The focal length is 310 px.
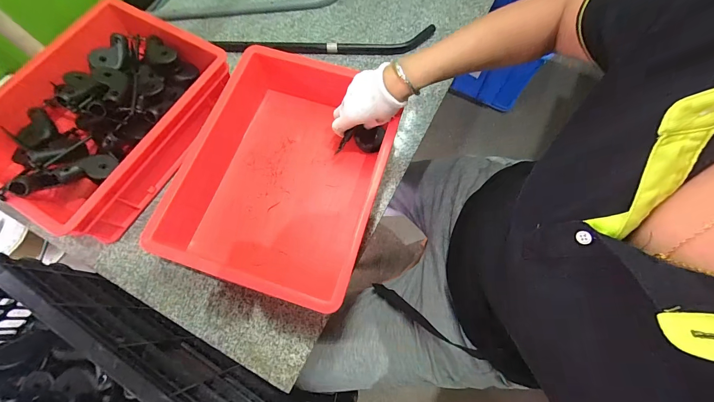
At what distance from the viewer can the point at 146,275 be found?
0.452 m

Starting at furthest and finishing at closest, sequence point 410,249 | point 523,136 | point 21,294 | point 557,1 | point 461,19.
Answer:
1. point 523,136
2. point 410,249
3. point 461,19
4. point 557,1
5. point 21,294

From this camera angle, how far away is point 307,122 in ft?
1.756

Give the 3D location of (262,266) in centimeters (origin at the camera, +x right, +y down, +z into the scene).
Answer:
(-13.9, 9.6, 45.1)

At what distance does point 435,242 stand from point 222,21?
60.4 centimetres

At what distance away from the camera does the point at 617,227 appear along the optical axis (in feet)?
0.696

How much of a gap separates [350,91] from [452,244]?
0.305 m

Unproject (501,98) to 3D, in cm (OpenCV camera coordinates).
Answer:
(61.3, -43.6, 130.9)

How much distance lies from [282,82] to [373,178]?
24.1 centimetres

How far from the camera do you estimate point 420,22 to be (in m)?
0.600

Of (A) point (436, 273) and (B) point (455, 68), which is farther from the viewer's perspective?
(A) point (436, 273)

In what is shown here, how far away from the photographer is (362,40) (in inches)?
23.33

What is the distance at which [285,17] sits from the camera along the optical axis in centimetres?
62.0

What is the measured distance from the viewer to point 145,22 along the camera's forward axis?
1.693 ft

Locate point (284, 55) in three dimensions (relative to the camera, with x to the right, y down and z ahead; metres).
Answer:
(-0.113, -0.229, 0.484)

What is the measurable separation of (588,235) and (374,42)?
0.511 metres

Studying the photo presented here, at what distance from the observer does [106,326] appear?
357mm

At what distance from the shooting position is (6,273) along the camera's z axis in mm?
327

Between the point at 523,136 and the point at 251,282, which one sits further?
the point at 523,136

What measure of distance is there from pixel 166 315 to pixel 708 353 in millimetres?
527

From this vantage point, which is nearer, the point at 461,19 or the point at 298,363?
the point at 298,363

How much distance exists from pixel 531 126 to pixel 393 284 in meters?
1.228

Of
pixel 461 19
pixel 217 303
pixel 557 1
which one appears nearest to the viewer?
pixel 557 1
